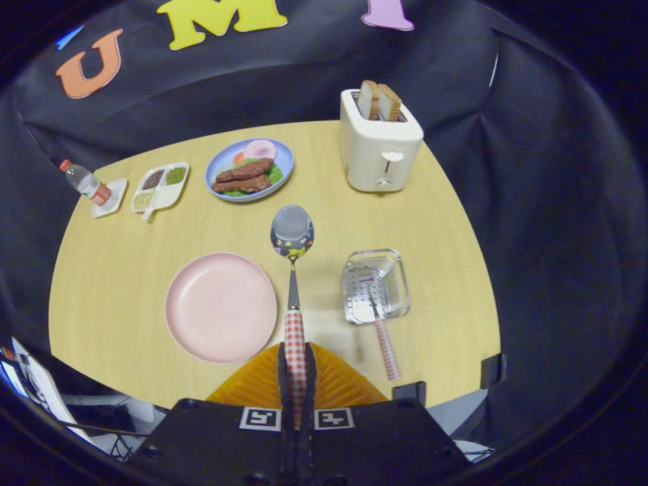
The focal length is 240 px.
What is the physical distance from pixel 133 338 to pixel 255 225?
1.229 ft

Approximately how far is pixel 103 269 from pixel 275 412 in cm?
58.6

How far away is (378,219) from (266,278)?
0.24m

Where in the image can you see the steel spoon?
(293, 267)

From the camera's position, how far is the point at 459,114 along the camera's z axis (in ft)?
2.10

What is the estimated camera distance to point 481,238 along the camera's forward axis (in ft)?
2.66

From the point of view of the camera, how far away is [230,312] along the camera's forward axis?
0.35m

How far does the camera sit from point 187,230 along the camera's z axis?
1.395ft

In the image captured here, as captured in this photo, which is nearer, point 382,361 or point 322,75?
point 382,361

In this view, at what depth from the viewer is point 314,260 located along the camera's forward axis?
0.41 metres

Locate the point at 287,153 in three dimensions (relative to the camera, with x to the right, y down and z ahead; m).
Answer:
(-0.077, -0.231, 0.490)

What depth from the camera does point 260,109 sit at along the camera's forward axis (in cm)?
60.1

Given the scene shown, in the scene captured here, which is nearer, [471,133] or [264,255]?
[264,255]

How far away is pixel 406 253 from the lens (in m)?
0.41

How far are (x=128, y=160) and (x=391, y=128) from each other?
807mm

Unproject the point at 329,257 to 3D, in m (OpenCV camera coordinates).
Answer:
(0.010, 0.030, 0.408)

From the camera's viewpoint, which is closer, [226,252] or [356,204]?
[226,252]

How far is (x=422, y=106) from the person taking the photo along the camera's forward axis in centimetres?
62.9
